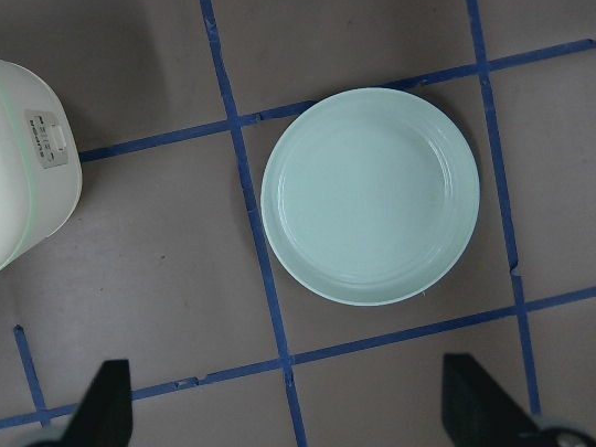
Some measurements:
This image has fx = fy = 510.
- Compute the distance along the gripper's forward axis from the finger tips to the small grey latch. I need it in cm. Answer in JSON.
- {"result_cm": 23.5}
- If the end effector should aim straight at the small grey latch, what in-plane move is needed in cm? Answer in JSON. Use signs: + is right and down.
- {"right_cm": -16.1, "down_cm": -6.5}
